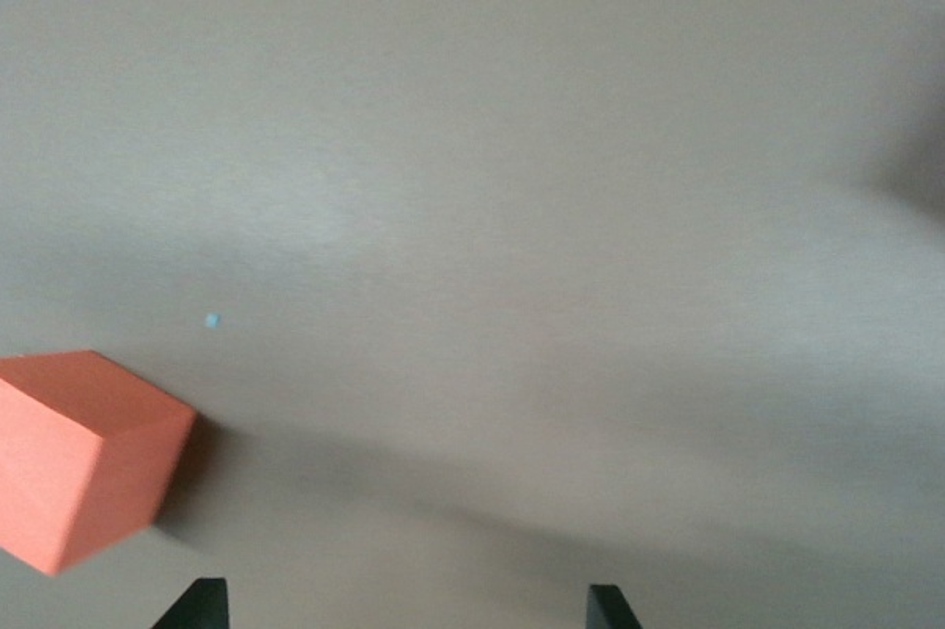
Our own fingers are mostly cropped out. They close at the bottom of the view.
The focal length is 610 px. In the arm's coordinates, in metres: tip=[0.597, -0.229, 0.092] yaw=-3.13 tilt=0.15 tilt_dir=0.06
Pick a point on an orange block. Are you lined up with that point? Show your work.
Orange block: at (62, 447)
Where the gripper would land: (457, 507)
Error right in the picture: about -0.139 m
Error up in the picture: about 0.037 m
Picture right, in the arm's axes = (cos(yaw), sin(yaw)) = (cos(-3.13), sin(-3.13)) = (-1.000, -0.012)
Picture up, in the arm's axes = (-sin(yaw), cos(yaw)) = (0.012, -1.000)
Move = error right * picture right + error up * picture up = -0.139 * (-1.000, -0.012) + 0.037 * (0.012, -1.000) = (0.139, -0.035) m
Goal = tip + move = (0.597, -0.229) + (0.139, -0.035) = (0.736, -0.264) m
Distance to move = sqrt(0.139^2 + (-0.035)^2) = 0.143 m
Lined up (within 0.02 m)? 0.143 >= 0.02, so no
